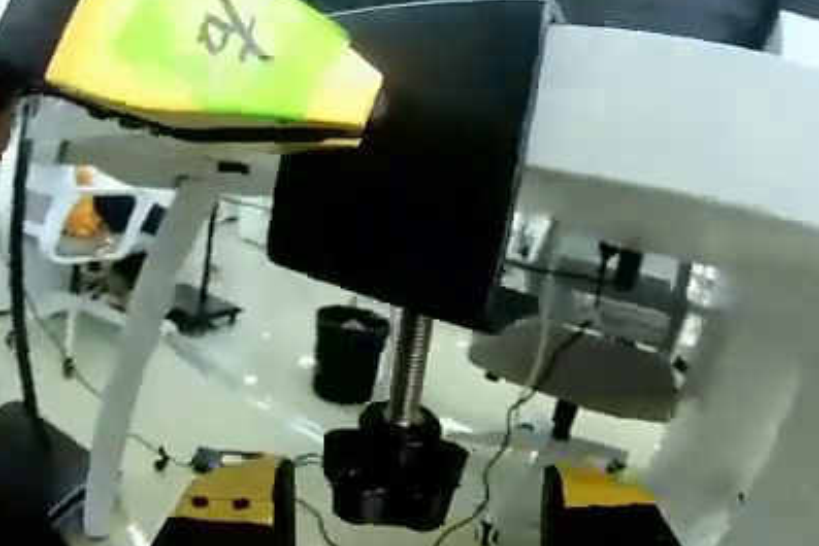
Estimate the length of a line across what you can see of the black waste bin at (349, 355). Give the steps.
True size ~ 22.2 cm
Opposite edges: (314, 353), (380, 357)
Size in pixels = sqrt((380 - 314)**2 + (357 - 353)**2) = 66 px
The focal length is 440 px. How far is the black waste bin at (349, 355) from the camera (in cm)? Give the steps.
Distance = focal length * true size / size in pixels = 440 * 22.2 / 66 = 148.0 cm
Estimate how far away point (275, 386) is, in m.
1.392
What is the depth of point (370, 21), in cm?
7.2
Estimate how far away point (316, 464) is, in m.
1.008
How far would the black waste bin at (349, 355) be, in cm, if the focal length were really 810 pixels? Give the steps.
Distance = focal length * true size / size in pixels = 810 * 22.2 / 66 = 272.5 cm
